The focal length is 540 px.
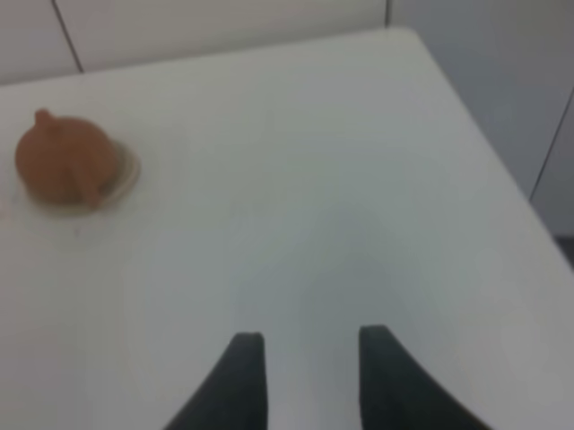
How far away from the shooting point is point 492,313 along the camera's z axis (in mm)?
391

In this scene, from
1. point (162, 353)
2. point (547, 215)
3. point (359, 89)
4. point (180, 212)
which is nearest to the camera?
point (162, 353)

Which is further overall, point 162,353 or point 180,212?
point 180,212

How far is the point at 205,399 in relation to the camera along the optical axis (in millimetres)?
89

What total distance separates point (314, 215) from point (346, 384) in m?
0.16

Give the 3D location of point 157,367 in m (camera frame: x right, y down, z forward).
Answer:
(-0.088, 0.103, 0.374)

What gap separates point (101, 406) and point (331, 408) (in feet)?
0.49

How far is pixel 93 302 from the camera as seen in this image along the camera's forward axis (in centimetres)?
41.6

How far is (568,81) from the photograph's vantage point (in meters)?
0.83

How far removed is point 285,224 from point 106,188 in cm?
17.1

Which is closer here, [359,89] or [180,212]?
[180,212]

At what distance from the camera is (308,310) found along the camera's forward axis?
399 millimetres

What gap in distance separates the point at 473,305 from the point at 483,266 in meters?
0.04

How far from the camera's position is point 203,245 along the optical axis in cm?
45.0

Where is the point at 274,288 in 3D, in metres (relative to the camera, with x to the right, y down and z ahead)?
(-0.008, 0.054, 0.415)

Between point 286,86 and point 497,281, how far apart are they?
13.08 inches

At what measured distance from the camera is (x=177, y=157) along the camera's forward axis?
54.4 cm

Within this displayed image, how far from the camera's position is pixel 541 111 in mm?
868

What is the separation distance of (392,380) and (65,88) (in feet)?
2.15

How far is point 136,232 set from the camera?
467mm

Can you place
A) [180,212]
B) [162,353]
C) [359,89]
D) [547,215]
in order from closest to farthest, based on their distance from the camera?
[162,353]
[180,212]
[359,89]
[547,215]

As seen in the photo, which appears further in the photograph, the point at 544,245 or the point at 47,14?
the point at 47,14

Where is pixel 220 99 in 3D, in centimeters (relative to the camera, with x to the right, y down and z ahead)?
(-7.4, -13.5, 61.5)
